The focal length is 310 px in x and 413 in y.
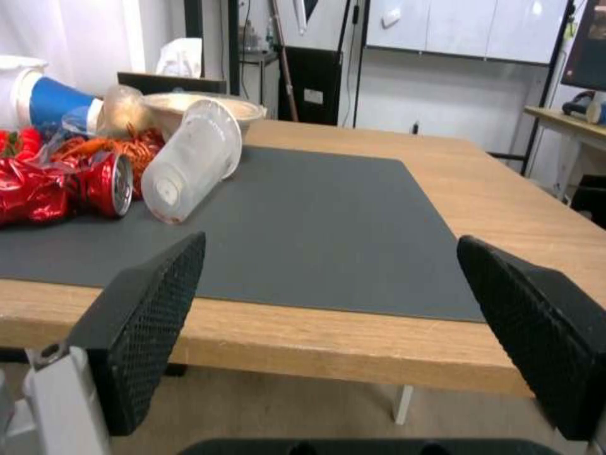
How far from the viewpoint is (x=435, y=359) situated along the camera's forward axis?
0.689 ft

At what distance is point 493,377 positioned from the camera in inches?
8.23

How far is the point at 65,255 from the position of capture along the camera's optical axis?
10.87 inches

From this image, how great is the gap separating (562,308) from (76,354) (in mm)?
114

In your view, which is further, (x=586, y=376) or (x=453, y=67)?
(x=453, y=67)

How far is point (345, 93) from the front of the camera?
279.0 centimetres

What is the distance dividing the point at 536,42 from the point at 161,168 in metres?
2.95

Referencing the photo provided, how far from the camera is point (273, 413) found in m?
1.04

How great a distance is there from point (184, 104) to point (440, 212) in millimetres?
449

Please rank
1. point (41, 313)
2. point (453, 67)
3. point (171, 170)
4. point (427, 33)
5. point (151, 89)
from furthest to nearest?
point (453, 67) > point (427, 33) > point (151, 89) > point (171, 170) > point (41, 313)

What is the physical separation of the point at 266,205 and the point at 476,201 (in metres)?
0.30

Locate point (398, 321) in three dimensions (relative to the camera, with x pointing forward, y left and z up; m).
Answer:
(0.237, -0.073, -0.053)

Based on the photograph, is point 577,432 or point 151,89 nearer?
point 577,432

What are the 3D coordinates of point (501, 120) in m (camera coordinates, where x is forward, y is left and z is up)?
(2.871, -1.853, 0.767)

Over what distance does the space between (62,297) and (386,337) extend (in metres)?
0.25

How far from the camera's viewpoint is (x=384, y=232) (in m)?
0.35

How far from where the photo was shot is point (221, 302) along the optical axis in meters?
0.24

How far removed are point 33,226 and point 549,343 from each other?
1.351ft

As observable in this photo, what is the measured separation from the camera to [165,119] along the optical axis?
471 mm

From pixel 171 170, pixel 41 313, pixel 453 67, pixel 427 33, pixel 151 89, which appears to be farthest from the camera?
pixel 453 67

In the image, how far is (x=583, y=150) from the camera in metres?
1.13

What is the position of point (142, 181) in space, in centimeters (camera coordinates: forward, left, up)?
(31.9, 16.8, 3.7)
